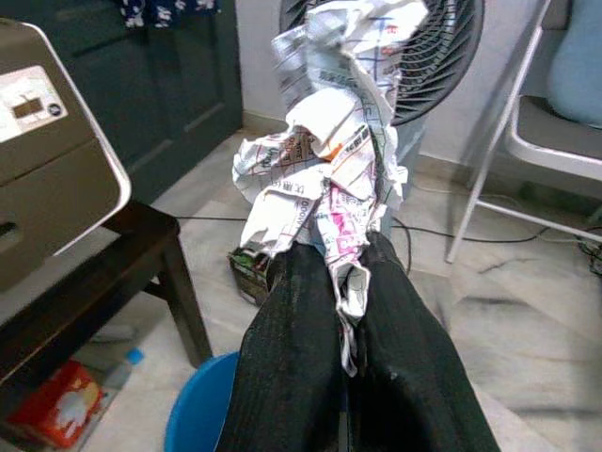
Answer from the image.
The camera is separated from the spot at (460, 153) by 1.30m.
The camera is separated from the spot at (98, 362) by 0.85m.
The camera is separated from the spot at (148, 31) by 1.02m.
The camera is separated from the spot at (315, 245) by 0.08m.
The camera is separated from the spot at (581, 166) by 0.80m.
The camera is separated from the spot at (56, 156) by 0.37m.
